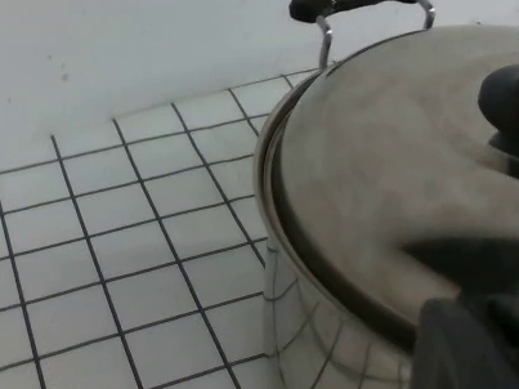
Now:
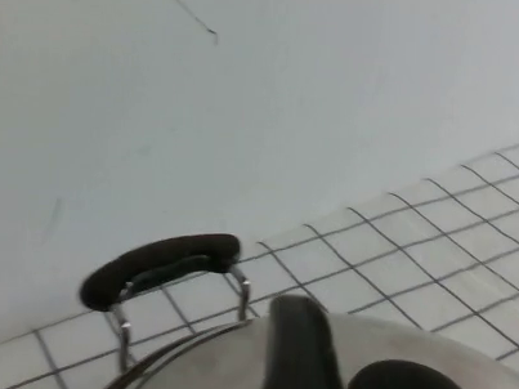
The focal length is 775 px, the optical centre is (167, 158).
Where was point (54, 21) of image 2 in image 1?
out of view
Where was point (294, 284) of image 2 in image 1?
hidden
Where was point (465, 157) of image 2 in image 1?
out of view
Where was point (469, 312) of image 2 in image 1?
out of view
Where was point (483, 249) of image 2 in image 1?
out of view
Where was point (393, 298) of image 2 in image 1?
out of view
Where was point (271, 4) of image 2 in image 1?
out of view
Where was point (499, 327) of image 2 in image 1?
out of view
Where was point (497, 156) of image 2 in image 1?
out of view
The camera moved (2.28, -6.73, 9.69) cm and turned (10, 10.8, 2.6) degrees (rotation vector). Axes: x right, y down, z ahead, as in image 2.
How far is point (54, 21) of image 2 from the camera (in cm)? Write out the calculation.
Same point in image 1: out of view, so can't triangulate
Depth ~ 43.9 cm
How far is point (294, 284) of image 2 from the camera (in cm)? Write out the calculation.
Same point in image 1: hidden, so can't triangulate
Depth ~ 62.7 cm
